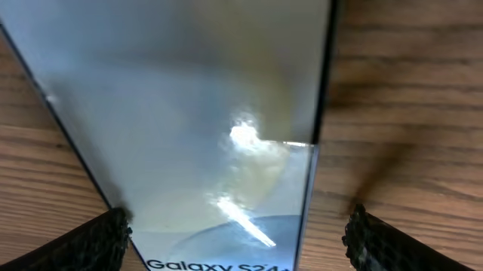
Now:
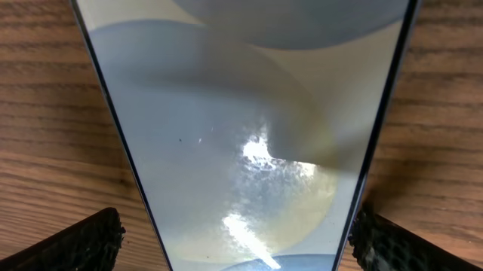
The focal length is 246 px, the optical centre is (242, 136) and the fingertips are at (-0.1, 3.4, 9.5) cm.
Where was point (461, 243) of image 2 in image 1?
[432, 197]
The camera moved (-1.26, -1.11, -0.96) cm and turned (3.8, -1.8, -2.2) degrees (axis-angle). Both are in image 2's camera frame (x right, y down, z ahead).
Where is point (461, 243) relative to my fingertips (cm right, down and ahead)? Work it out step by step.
Match in image 1: (432, 197)
Lens distortion: small
Corrected for the turn = (432, 197) rotated by (-3.8, 1.8, 2.2) degrees = (446, 224)
Parallax in y = 224 - 243 = -19 px
Pixels from centre = 224 - 136 = 88 px
Depth = (focal length × move down - pixels from centre × move ahead) / parallax = (246 × (-1.11) - 88 × (-0.96)) / (-19) = (-273.06 - (-84.48)) / (-19) = -188.58 / (-19) = 9.9 cm
Right of the camera = (x - centre x) × depth / focal length = (461 - 242) × 9.9 / 246 = 8.8 cm
Down from the camera = (y - centre y) × depth / focal length = (243 - 136) × 9.9 / 246 = 4.3 cm
Offset = (right, down, depth) - fingertips = (8.8, 4.3, 9.9) - (-0.1, 3.4, 9.5) = (8.9, 0.9, 0.4) cm
Between the fingers? no
